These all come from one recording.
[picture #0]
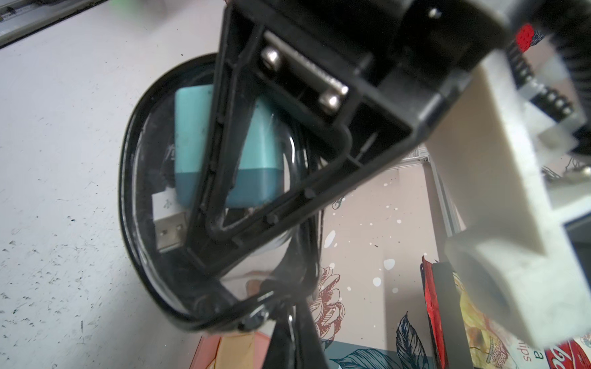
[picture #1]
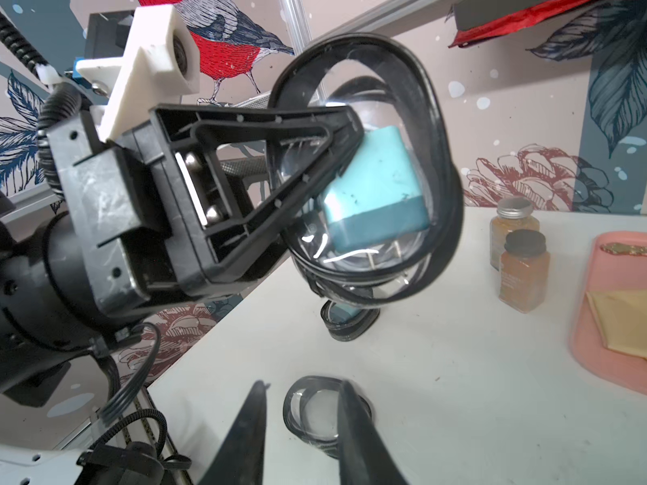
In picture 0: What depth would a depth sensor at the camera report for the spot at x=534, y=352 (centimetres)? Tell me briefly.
About 38.8cm from the camera.
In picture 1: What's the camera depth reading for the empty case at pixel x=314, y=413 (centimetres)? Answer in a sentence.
The depth is 38.3cm.
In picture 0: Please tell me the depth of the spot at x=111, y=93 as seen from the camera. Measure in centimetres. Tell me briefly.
Approximately 29.1cm.
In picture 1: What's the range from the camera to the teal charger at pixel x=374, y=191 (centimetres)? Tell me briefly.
Maybe 11.2cm.
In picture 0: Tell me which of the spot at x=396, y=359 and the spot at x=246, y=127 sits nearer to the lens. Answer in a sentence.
Pretty sure it's the spot at x=246, y=127.
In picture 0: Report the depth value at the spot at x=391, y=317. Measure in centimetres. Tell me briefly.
59.3cm, roughly.
